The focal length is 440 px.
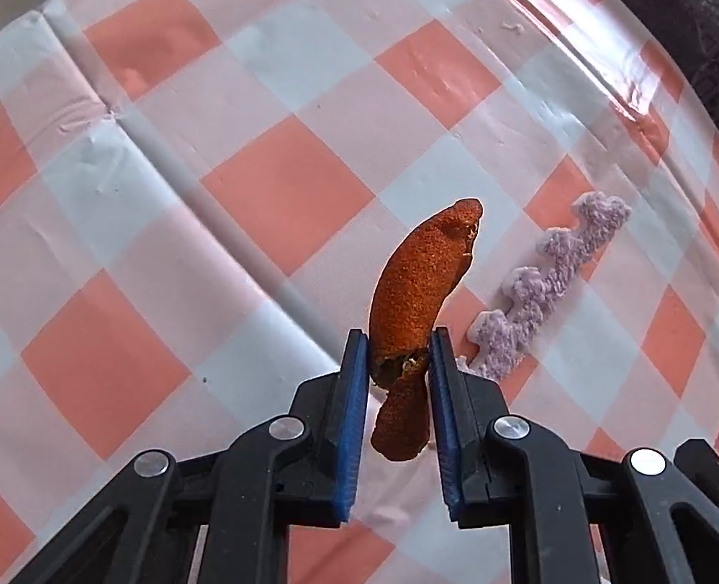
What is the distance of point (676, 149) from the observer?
0.853ft

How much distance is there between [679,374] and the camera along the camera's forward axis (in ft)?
0.757

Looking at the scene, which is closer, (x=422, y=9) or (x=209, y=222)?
(x=209, y=222)

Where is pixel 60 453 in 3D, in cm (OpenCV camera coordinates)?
(-12.1, 6.9, 14.2)

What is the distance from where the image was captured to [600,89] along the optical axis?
9.55 inches

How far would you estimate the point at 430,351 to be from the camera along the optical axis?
0.112 m

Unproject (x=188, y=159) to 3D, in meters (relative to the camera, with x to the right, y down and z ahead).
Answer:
(-0.075, -0.055, 0.176)

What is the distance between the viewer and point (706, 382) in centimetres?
23.6

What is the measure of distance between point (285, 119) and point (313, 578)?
20.3cm

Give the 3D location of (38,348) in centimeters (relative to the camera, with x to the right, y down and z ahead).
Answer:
(-13.2, 2.7, 14.6)

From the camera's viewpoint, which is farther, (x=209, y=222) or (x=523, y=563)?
(x=209, y=222)

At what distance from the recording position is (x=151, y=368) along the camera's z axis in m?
0.159

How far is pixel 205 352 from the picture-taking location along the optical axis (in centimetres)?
16.6

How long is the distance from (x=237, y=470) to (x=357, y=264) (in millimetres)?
128

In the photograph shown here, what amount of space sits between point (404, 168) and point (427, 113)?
0.119 ft

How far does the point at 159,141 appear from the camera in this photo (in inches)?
6.84

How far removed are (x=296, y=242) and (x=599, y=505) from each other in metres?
0.150

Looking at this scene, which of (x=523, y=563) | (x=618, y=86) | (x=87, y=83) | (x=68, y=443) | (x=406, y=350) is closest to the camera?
(x=523, y=563)

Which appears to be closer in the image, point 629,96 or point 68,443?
point 68,443

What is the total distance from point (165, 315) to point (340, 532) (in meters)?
0.112

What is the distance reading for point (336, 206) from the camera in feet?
0.627

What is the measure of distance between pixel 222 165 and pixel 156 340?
0.257 feet

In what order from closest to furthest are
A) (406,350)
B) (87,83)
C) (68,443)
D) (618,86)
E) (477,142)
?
(406,350) → (68,443) → (87,83) → (477,142) → (618,86)
